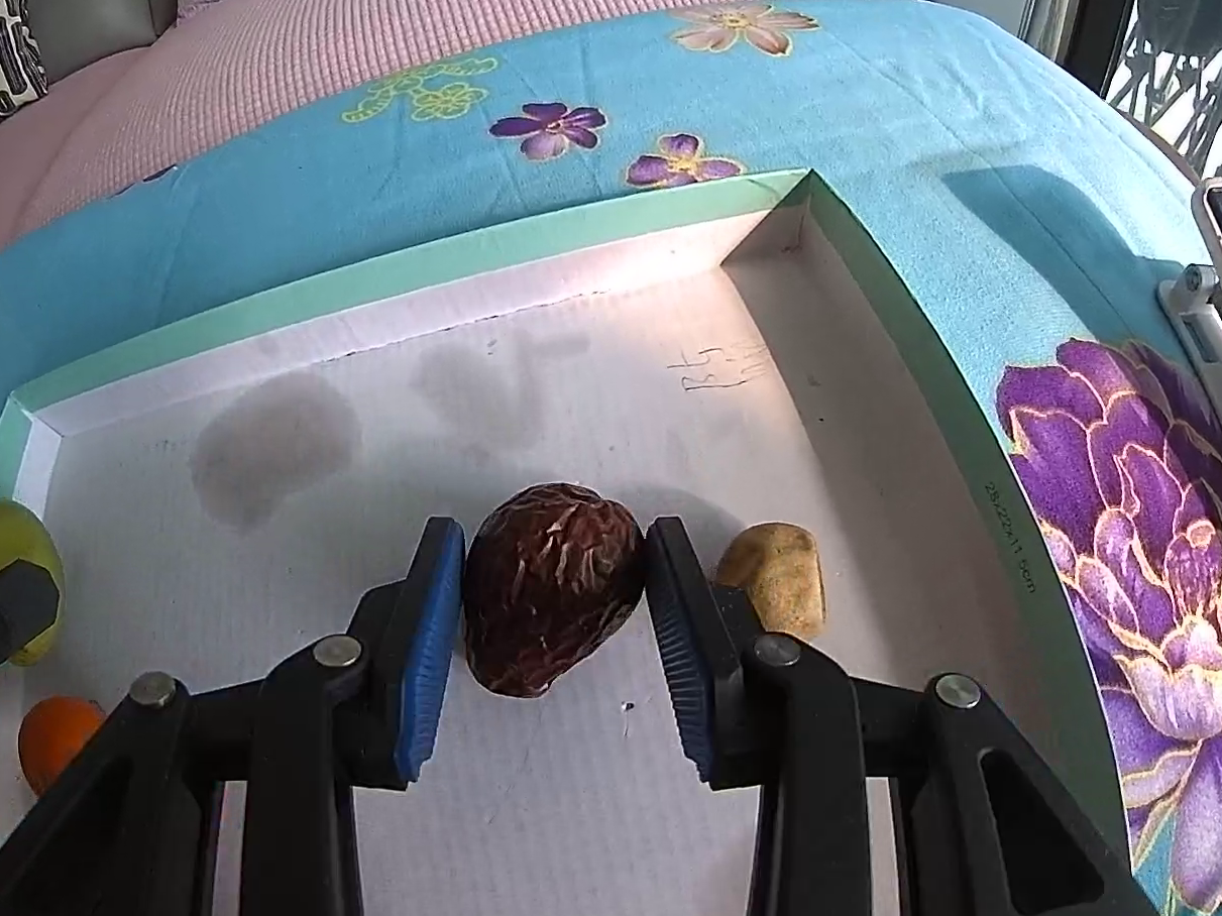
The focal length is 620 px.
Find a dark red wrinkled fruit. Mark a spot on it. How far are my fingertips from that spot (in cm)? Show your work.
Where the fingertips would meet: pixel (553, 548), depth ≈ 12.9 cm
Dark red wrinkled fruit: pixel (553, 577), depth ≈ 10.5 cm
Ahead = object depth − fingertip depth = 10.5 − 12.9 = -2.4 cm
Right of the fingertips ≈ 0.0 cm
Down from the fingertips ≈ -0.1 cm
Distance = √(ahead² + right² + down²) = √((-2.4)² + 0.0² + (-0.1)²) = 2.4 cm
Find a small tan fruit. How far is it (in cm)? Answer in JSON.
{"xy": [772, 559], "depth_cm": 10.9}
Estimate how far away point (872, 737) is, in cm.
6.1
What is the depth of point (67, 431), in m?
0.18
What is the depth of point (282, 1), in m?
0.43
